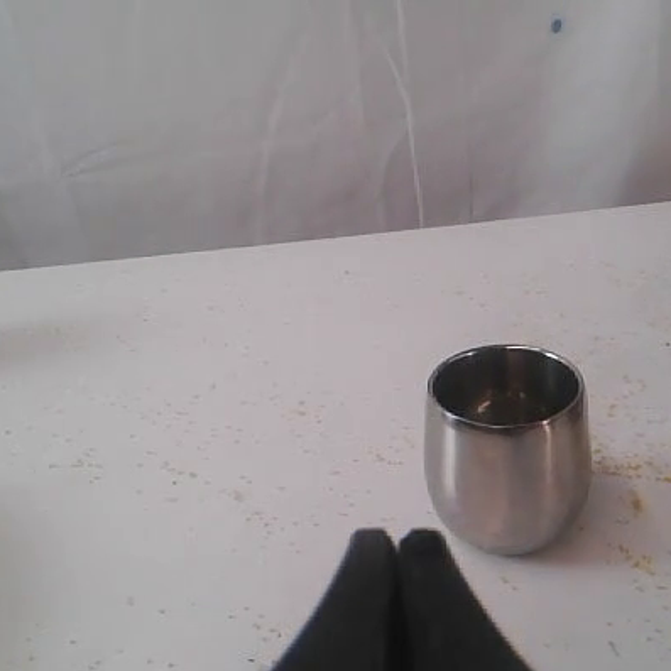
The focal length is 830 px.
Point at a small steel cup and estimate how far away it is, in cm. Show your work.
Pixel: (509, 474)
Edge pixels: (507, 345), (507, 553)
Size in pixels = 553 - 345 = 208 px
Real size ~ 9.3 cm
Distance from the camera = focal length * real size / size in pixels = 830 * 9.3 / 208 = 37.1 cm
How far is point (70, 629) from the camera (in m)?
0.353
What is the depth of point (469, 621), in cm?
9.0
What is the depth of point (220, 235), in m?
0.805
